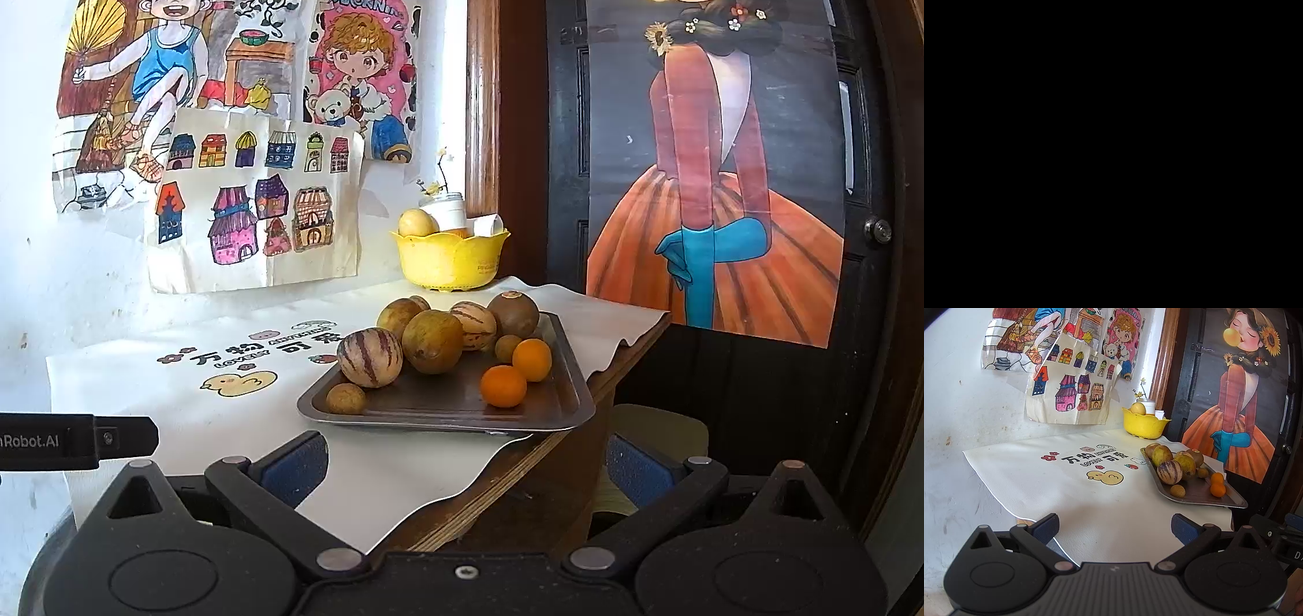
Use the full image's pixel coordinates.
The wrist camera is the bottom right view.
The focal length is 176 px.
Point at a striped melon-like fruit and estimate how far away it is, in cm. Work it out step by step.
Position in the image: (1169, 472)
Opposite edges: (1159, 478), (1181, 466)
Size in pixels = sqrt((1181 - 1159)^2 + (478 - 466)^2) = 25 px
Actual size ≈ 4.7 cm
Depth = focal length * actual size / size in pixels = 176 * 4.7 / 25 = 33.1 cm
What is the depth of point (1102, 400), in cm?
61.3
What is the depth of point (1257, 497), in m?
0.84
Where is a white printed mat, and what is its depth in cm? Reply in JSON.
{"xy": [1066, 485], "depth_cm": 25.9}
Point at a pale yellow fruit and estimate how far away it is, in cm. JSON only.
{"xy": [1138, 409], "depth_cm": 63.0}
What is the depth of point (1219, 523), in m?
0.24
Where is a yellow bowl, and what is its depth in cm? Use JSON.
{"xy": [1143, 425], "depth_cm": 66.1}
